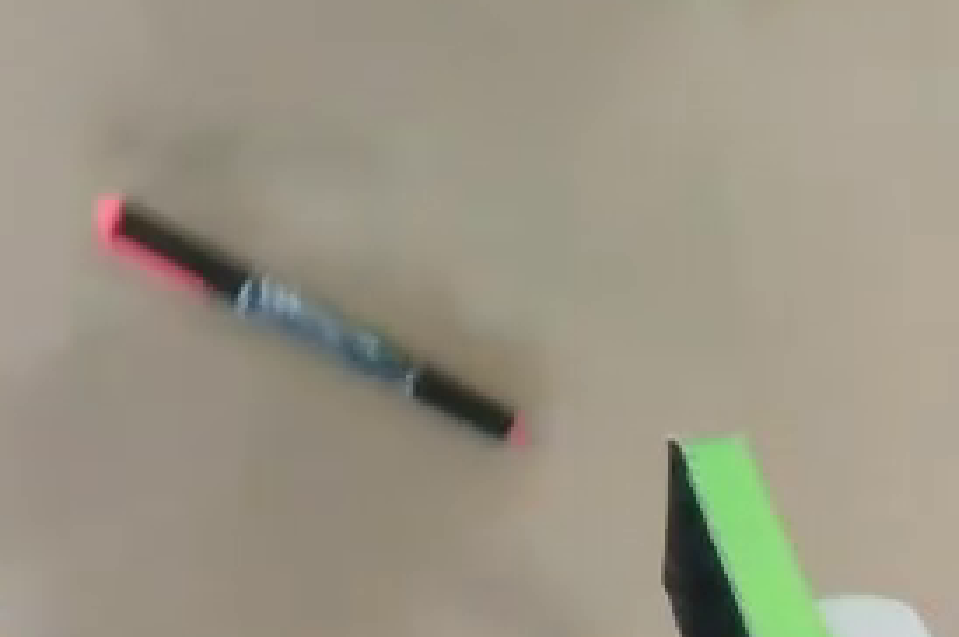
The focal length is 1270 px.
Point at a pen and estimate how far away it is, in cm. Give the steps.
Position in the image: (134, 229)
Endpoints: (97, 212), (523, 440)
Size in pixels = sqrt((523 - 97)^2 + (440 - 212)^2) = 483 px
Physical size: about 14.0 cm
Distance = focal length * physical size / size in pixels = 1270 * 14.0 / 483 = 36.8 cm
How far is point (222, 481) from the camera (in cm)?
35.9
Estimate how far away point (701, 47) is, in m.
0.373
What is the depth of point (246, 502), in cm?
35.8
